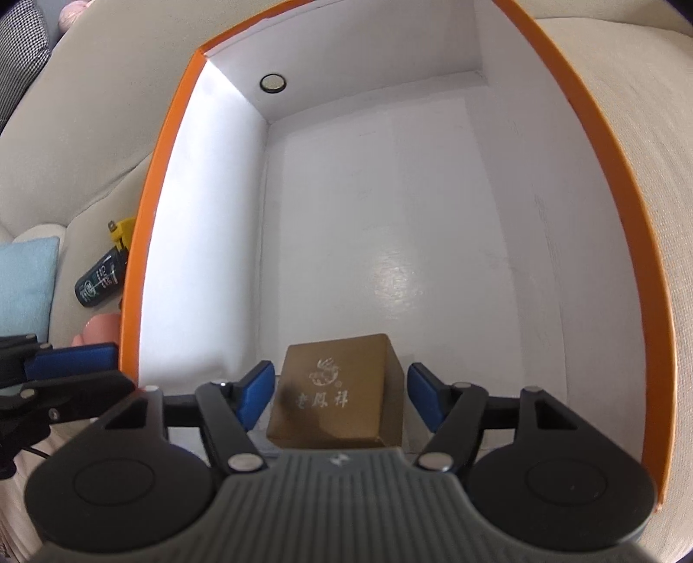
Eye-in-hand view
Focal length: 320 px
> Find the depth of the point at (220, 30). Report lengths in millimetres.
279 millimetres
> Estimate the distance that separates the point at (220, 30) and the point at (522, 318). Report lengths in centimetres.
45.0 centimetres
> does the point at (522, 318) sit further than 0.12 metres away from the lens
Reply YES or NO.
YES
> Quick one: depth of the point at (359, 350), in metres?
0.130 metres
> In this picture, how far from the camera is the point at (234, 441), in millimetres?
62 millimetres
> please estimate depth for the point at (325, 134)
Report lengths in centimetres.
23.9 centimetres
